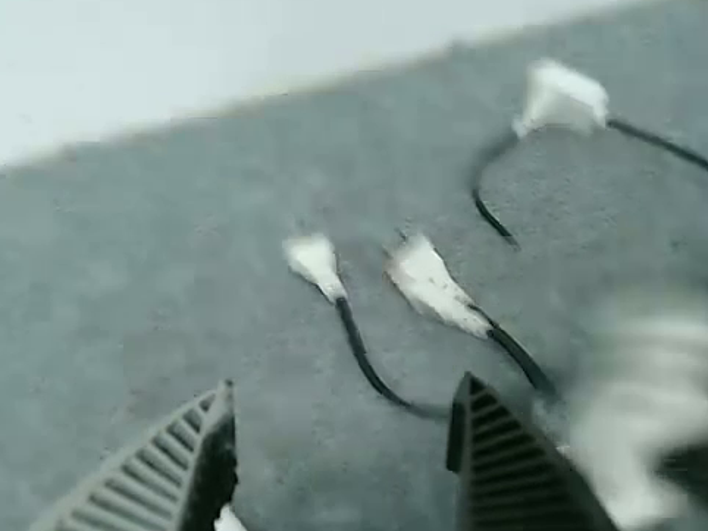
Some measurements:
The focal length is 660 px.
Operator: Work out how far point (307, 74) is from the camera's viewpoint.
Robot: 19.1 inches.
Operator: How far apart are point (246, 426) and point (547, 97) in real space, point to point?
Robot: 11.5 inches.
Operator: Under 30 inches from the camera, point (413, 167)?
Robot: Yes.
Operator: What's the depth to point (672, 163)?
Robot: 15.2 inches.
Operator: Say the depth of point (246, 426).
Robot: 10.3 inches.
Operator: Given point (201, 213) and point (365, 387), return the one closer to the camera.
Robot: Point (365, 387).
